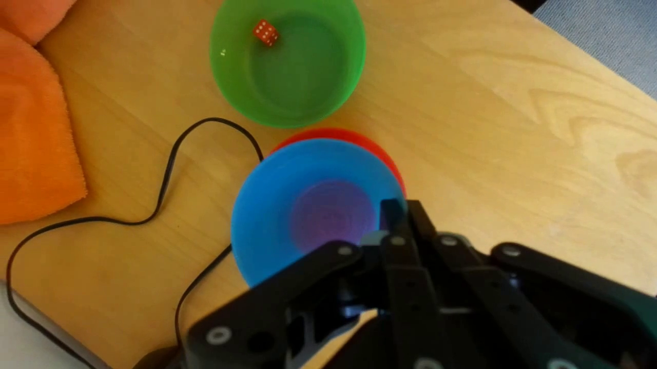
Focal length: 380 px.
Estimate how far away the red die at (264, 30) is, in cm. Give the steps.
Physical size ≈ 2.0 cm
Edges: (257, 24), (275, 41)
Size in pixels = √((275 - 257)² + (41 - 24)²) = 25 px
Distance from the camera = focal length · physical size / size in pixels = 380 · 2.0 / 25 = 30.4 cm
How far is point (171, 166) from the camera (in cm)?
34.2
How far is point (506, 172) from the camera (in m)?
0.315
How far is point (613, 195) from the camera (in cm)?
30.7
